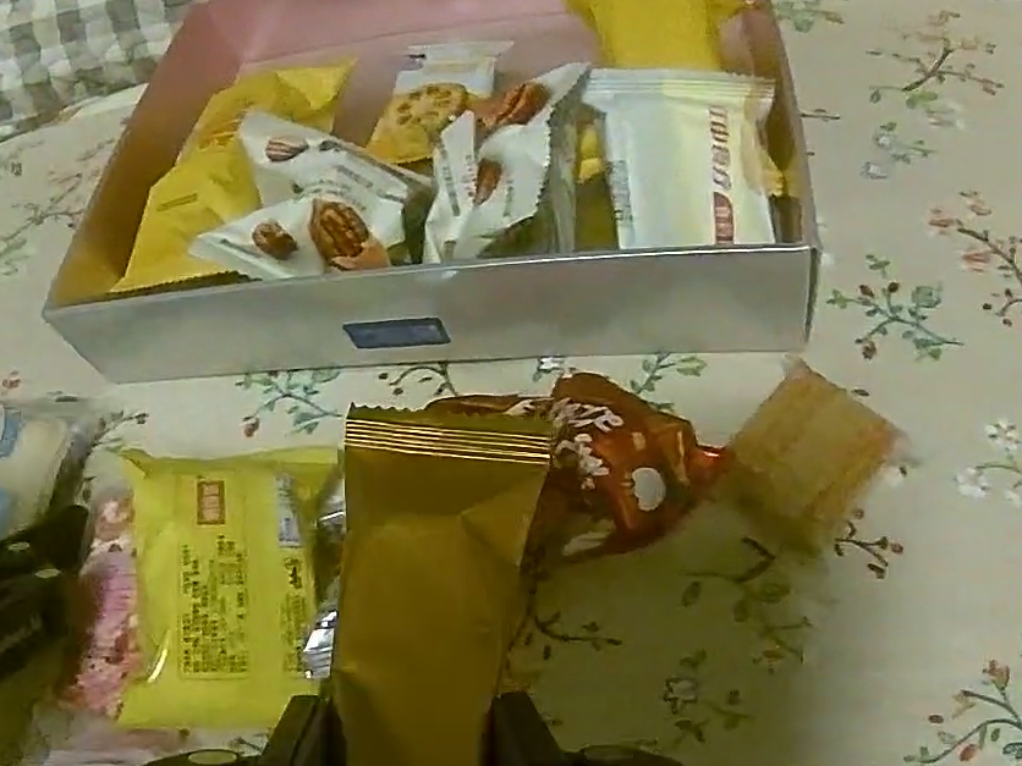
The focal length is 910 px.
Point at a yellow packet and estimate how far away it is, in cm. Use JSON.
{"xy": [221, 529], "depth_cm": 23.1}
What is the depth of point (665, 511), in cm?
21.1
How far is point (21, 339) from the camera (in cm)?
35.2
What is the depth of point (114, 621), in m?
0.248
